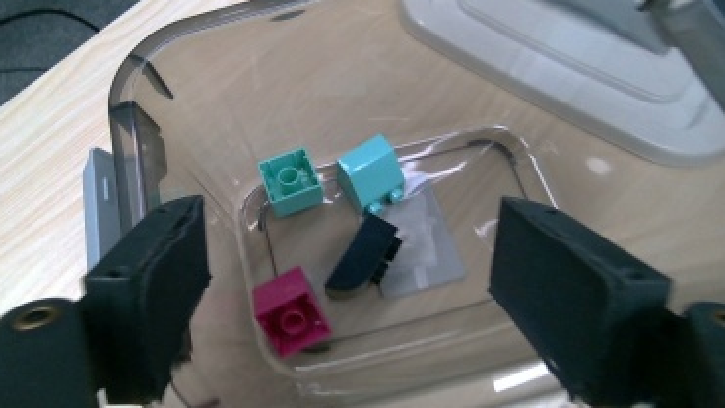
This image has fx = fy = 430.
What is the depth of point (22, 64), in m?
1.137
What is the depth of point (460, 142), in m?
0.287
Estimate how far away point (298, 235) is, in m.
0.270
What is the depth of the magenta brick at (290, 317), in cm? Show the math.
Physical size ≈ 3.9 cm
Edge pixels: (273, 281), (304, 347)
Apparent size = sqrt((304 - 273)^2 + (347 - 281)^2) = 73 px
Depth = focal length * physical size / apparent size = 430 * 3.9 / 73 = 23.0 cm
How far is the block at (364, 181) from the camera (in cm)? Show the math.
Physical size ≈ 3.7 cm
Edge pixels: (345, 194), (396, 161)
Apparent size = sqrt((396 - 345)^2 + (194 - 161)^2) = 61 px
Depth = focal length * physical size / apparent size = 430 * 3.7 / 61 = 26.1 cm
